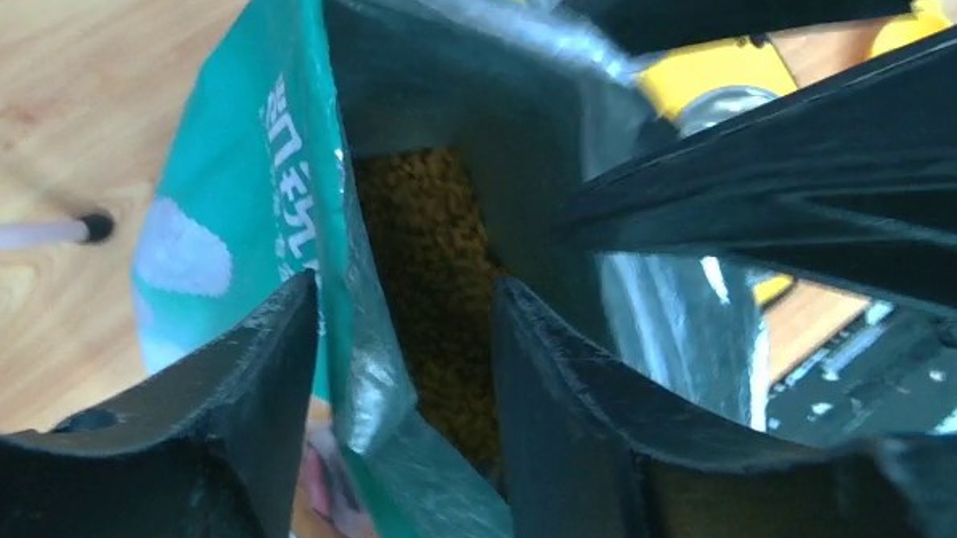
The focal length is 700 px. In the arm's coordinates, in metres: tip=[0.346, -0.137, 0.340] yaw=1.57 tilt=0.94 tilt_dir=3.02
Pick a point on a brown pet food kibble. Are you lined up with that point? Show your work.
Brown pet food kibble: pixel (419, 206)
Going straight down, the gripper lands at: (329, 251)
Gap right in the image ≈ 0.005 m
Gap up in the image ≈ 0.018 m
Image right, in the arm's axes = (cos(yaw), sin(yaw)) = (cos(1.57), sin(1.57)) = (0.001, 1.000)
Image up, in the arm's axes = (-sin(yaw), cos(yaw)) = (-1.000, 0.001)
Move = gap right · image right + gap up · image up = 0.005 · (0.001, 1.000) + 0.018 · (-1.000, 0.001) = (-0.018, 0.005) m
Target = tip + move = (0.346, -0.137) + (-0.018, 0.005) = (0.328, -0.132) m
Length of the move = √((-0.018)² + 0.005²) = 0.019 m
Lined up (within 0.02 m)? 0.019 < 0.02, so yes
